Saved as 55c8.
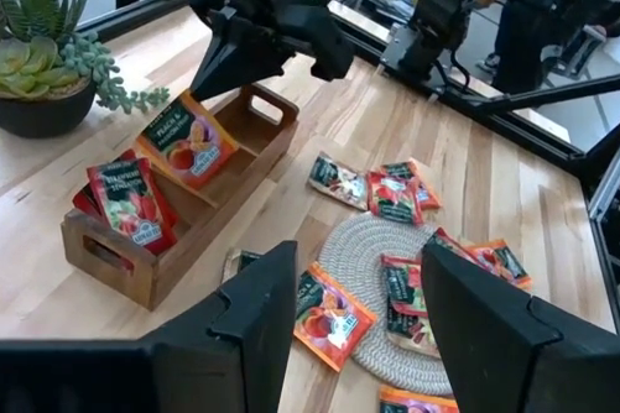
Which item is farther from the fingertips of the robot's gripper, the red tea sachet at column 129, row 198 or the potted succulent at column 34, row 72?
the potted succulent
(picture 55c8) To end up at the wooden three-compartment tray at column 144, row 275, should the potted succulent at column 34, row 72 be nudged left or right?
right
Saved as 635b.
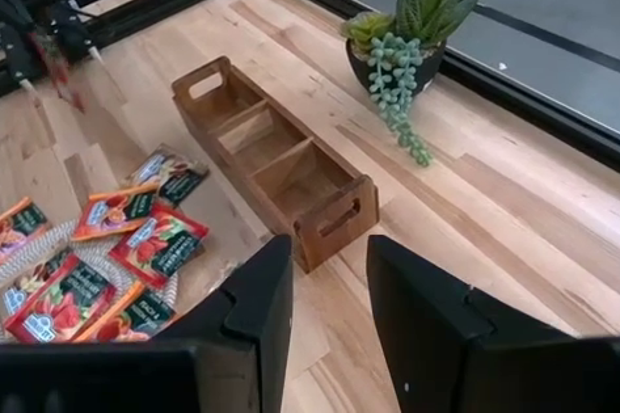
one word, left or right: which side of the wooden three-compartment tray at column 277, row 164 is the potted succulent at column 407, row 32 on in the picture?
right
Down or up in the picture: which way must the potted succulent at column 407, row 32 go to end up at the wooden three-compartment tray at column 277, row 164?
down
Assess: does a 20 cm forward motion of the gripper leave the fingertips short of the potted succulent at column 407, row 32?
yes
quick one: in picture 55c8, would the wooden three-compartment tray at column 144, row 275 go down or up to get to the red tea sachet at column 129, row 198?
up
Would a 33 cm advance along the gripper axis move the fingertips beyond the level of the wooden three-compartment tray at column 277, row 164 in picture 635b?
yes
